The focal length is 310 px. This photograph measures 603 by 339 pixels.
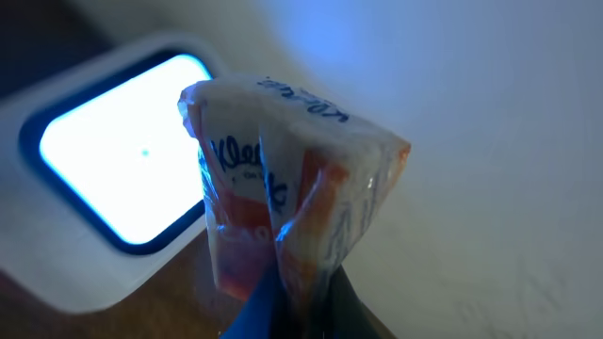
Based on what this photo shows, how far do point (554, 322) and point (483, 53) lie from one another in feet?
0.911

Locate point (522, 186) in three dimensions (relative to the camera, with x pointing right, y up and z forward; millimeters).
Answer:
(138, -11, 188)

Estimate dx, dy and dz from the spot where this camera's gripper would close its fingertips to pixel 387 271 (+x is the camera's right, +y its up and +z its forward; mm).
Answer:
(91, -71, 217)

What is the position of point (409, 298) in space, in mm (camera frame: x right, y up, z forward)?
(122, -143, 336)

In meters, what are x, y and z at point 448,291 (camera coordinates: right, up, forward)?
(0.148, -0.121, 0.299)

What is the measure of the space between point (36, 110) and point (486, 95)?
0.202 metres

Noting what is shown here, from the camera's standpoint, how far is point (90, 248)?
0.410ft

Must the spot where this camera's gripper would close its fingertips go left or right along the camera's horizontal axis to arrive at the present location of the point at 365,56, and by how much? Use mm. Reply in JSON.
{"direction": "right", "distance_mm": 36}

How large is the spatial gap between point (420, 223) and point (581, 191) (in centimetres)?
10.0

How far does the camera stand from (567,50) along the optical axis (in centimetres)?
13.2

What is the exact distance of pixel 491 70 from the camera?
14.8 centimetres

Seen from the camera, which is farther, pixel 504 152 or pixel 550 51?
pixel 504 152

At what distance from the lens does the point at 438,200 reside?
0.719ft

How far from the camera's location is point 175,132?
5.86 inches

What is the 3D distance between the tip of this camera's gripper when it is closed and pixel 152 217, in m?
0.081

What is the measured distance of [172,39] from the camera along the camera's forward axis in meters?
0.146

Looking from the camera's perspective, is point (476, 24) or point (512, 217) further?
point (512, 217)

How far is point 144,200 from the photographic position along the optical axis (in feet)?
0.454

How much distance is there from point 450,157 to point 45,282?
22.3 cm

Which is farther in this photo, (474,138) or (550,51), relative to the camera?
(474,138)

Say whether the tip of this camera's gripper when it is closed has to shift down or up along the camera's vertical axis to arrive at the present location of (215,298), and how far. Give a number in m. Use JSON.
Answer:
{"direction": "down", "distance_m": 0.064}

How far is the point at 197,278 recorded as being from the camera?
224 mm

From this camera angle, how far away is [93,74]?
0.414 ft

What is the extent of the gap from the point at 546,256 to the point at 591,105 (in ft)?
0.425

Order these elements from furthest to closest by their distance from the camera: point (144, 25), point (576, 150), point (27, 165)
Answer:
point (144, 25) > point (576, 150) > point (27, 165)

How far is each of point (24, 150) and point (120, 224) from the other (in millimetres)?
44

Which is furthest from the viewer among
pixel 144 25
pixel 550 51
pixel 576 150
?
pixel 144 25
